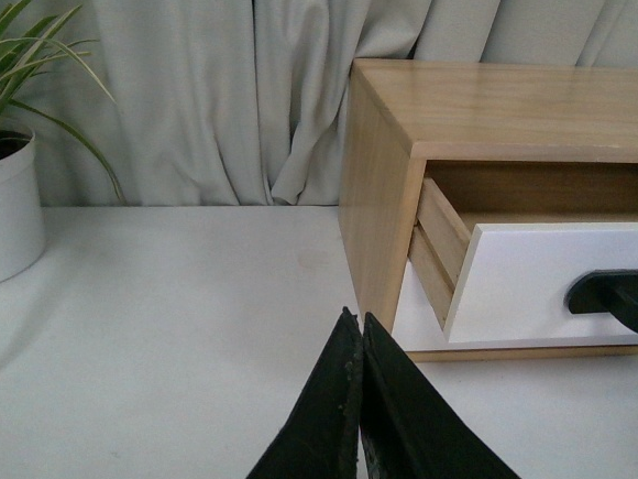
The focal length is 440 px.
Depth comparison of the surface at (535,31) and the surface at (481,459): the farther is the surface at (535,31).
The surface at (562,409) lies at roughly 36.0 centimeters from the camera.
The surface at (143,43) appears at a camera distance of 46.4 centimeters.
